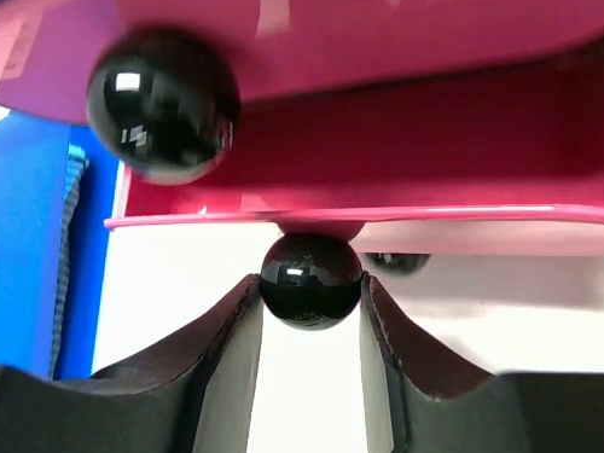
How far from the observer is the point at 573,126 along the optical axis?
0.398 feet

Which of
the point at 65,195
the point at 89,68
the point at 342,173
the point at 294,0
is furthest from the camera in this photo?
the point at 65,195

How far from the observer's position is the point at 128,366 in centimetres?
8.0

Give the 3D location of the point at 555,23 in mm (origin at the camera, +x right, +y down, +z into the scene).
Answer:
(40, -32, 72)

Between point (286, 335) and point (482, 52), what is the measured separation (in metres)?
0.20

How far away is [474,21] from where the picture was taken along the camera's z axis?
76 mm

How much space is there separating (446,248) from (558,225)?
4.7 centimetres

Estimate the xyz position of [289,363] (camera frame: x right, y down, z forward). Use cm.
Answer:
(-0.6, 7.2, 25.0)

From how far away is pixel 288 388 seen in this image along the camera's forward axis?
9.71 inches

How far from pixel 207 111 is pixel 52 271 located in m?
0.33

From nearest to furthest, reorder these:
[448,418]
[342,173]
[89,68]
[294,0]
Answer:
[448,418]
[294,0]
[89,68]
[342,173]

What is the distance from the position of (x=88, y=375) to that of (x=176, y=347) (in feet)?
0.98

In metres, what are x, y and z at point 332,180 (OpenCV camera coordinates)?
(0.011, -0.016, 0.164)

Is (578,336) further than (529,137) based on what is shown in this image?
Yes

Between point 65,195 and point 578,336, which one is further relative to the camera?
point 65,195

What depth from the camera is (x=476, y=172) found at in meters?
0.14

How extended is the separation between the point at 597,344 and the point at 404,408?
0.14 m

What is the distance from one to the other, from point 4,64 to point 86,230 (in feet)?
0.88

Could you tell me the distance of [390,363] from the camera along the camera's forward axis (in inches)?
3.25

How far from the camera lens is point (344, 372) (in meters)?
0.23

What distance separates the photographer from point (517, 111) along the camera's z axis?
0.13m

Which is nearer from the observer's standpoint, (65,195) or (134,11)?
(134,11)

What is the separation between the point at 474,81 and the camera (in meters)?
0.14
